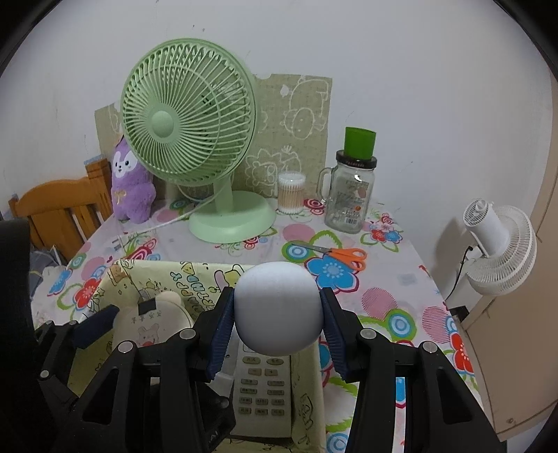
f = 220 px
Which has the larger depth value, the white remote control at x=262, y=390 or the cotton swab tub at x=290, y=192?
the cotton swab tub
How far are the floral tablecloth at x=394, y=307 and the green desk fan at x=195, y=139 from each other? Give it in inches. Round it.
13 inches
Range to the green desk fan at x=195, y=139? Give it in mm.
223 millimetres
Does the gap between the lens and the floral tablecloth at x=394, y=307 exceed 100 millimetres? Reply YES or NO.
YES
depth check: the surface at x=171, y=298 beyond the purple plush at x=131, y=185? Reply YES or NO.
NO
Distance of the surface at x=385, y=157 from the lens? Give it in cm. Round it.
44 centimetres
